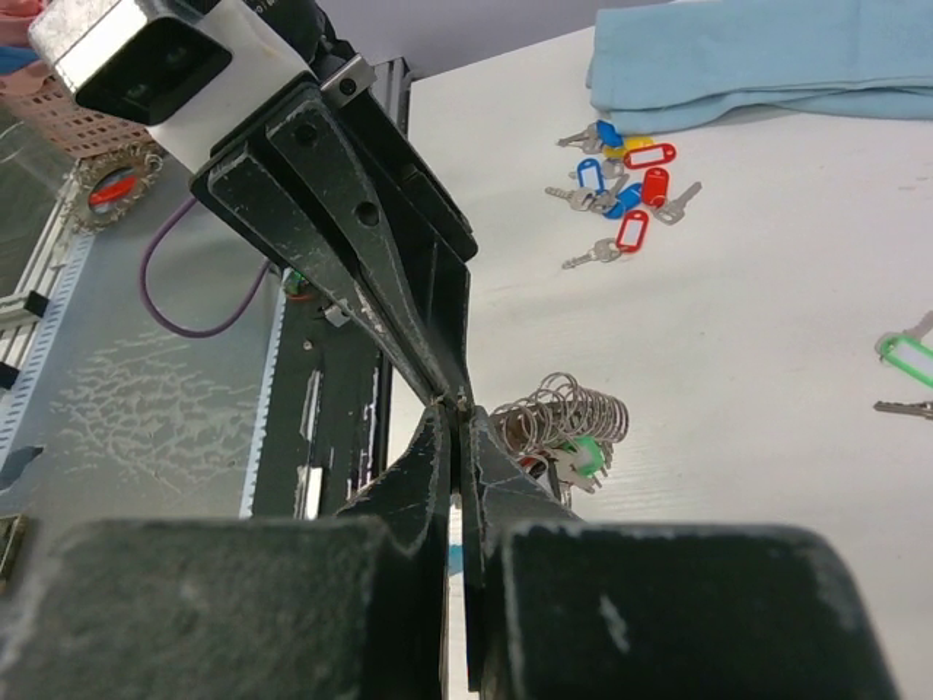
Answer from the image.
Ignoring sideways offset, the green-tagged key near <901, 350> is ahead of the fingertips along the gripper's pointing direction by 17 cm.
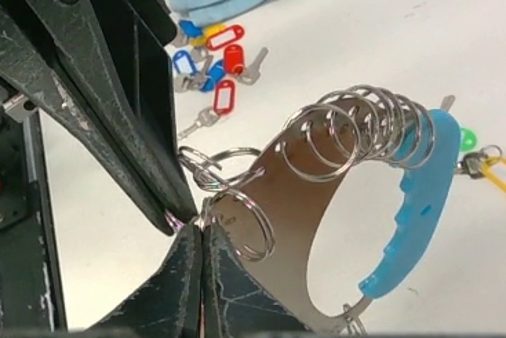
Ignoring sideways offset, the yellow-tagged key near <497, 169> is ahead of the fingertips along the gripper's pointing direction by 20 cm.
